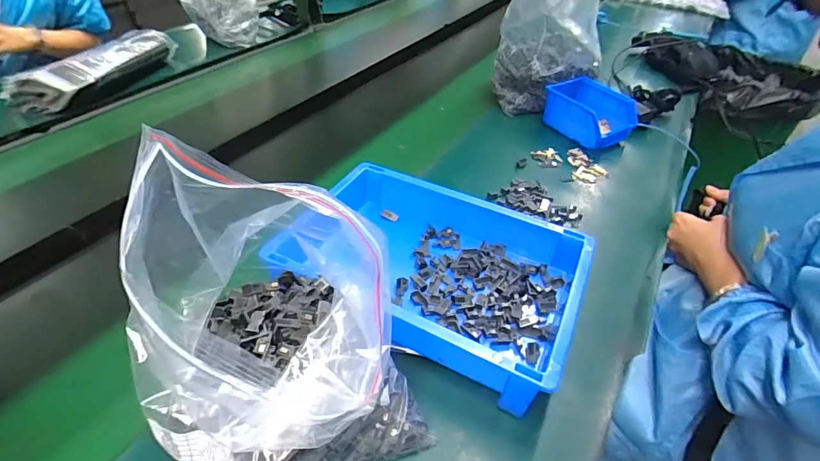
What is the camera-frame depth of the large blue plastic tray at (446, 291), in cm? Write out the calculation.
Edge pixels: (330, 189), (588, 276)
Physical size across the line of sight ≈ 31.0 cm
Apparent size = √((588 − 330)² + (276 − 189)²) = 272 px
Focal length ≈ 430 px
Distance = focal length × physical size ÷ apparent size = 430 × 31.0 ÷ 272 = 49.0 cm
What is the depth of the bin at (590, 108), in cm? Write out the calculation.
Edge pixels: (542, 114), (638, 114)
Physical size across the line of sight ≈ 17.5 cm
Apparent size = 638 − 542 = 96 px
Distance = focal length × physical size ÷ apparent size = 430 × 17.5 ÷ 96 = 78.4 cm
